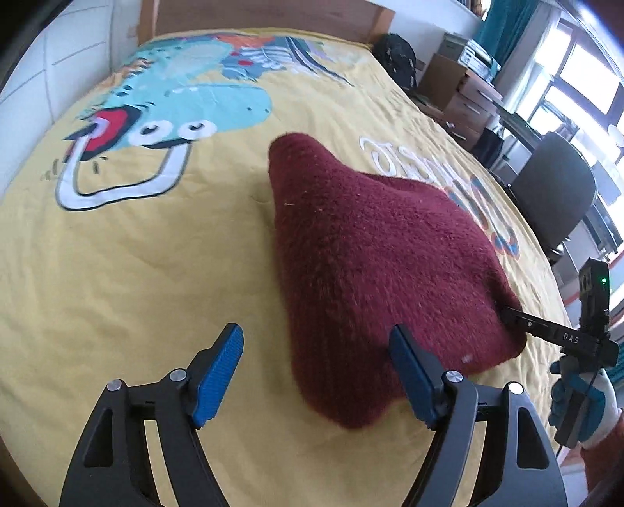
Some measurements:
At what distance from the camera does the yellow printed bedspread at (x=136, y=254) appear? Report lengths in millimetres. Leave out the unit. 183
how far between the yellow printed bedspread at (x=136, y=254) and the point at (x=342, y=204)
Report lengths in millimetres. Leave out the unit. 195
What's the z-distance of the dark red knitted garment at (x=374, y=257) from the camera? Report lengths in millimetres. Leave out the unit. 155
